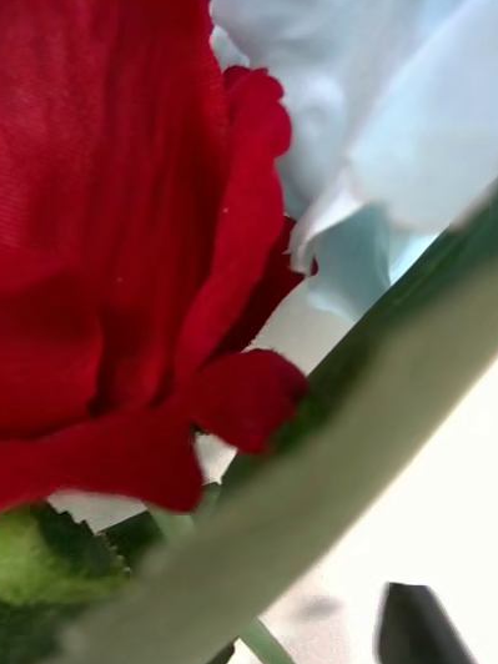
the surface at (360, 619) camera depth ... 11.5 centimetres
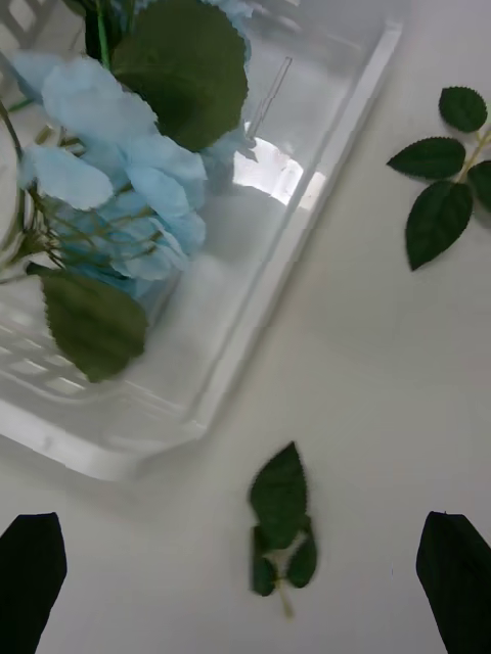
the loose green leaf sprig seen at (282, 515) camera depth ... 29.0 centimetres
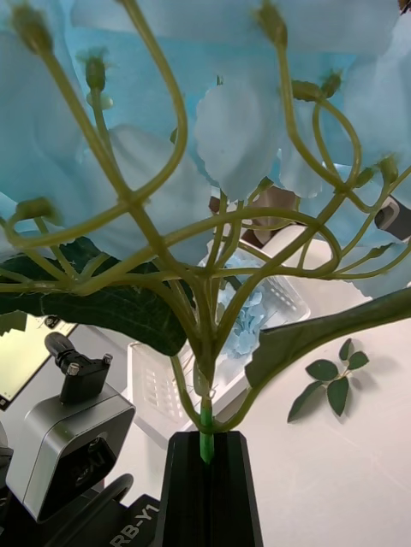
the surface at (307, 461) camera depth ... 42.1 centimetres
